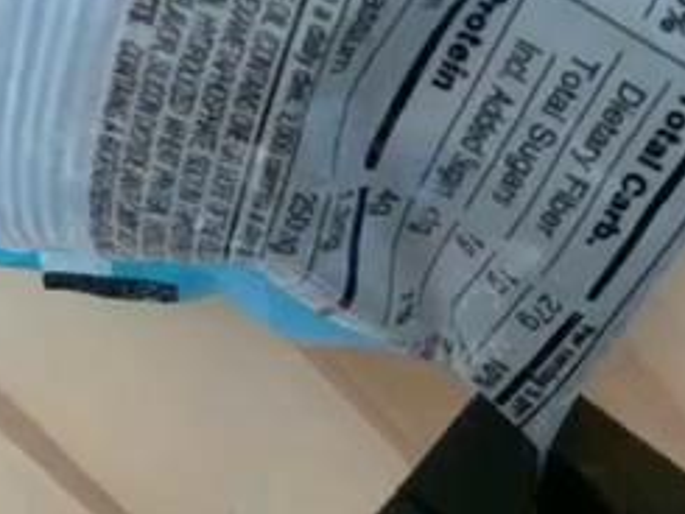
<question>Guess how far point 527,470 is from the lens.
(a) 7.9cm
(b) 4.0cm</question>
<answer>(a) 7.9cm</answer>
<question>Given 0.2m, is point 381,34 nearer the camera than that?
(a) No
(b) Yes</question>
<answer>(b) Yes</answer>
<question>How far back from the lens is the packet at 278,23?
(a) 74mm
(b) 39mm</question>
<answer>(a) 74mm</answer>
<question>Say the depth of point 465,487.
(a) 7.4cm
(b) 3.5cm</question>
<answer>(a) 7.4cm</answer>
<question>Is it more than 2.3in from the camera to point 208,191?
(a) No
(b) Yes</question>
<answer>(b) Yes</answer>
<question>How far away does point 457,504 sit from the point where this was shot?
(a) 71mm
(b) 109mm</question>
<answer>(a) 71mm</answer>
